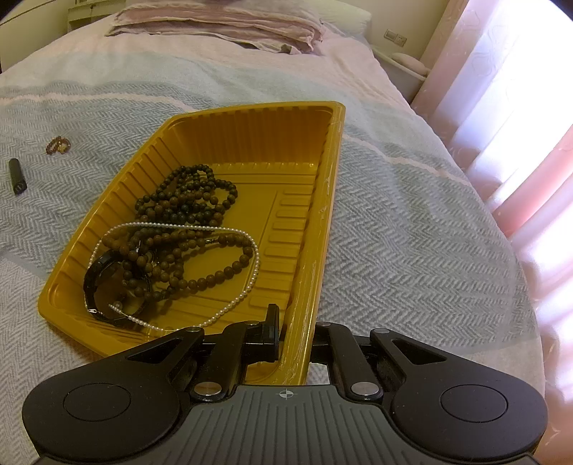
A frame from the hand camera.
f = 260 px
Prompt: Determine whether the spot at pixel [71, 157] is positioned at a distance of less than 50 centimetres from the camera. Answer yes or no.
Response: yes

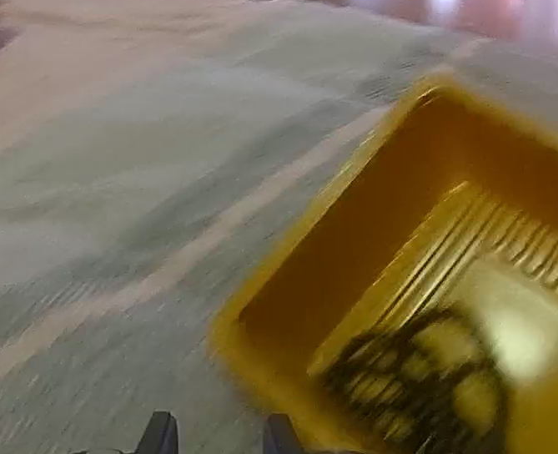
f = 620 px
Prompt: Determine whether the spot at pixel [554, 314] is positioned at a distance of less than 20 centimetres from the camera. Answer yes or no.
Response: no

